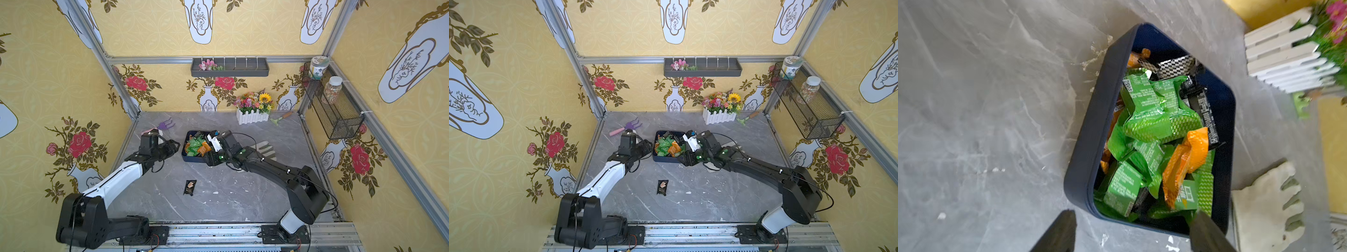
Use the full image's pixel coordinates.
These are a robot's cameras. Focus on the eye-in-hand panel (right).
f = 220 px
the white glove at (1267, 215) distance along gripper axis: 19.8 centimeters
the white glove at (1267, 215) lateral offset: 25.0 centimeters to the right
